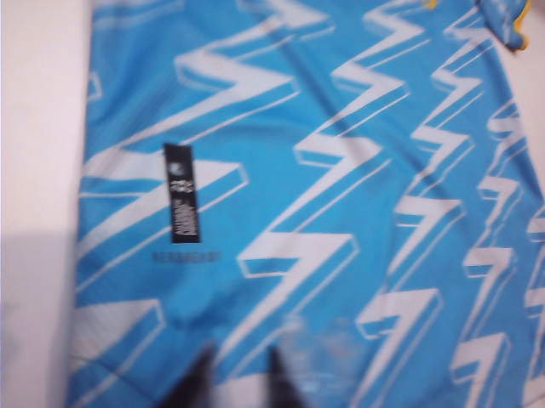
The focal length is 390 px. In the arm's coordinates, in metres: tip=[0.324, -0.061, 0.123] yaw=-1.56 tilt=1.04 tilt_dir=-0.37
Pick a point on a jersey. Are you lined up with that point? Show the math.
Jersey: at (324, 213)
Going straight down, the gripper lands at: (140, 365)
Error right in the image ~ 0.100 m
Error up in the image ~ 0.094 m
Image right, in the arm's axes = (cos(yaw), sin(yaw)) = (cos(-1.56), sin(-1.56)) = (0.011, -1.000)
Image up, in the arm's axes = (-sin(yaw), cos(yaw)) = (1.000, 0.011)
Move = error right * image right + error up * image up = 0.100 * (0.011, -1.000) + 0.094 * (1.000, 0.011) = (0.095, -0.099) m
New position = tip + move = (0.324, -0.061) + (0.095, -0.099) = (0.419, -0.160) m
Length of the move = sqrt(0.095**2 + (-0.099)**2) = 0.137 m
Lined up (within 0.02 m)? 0.137 >= 0.02, so no
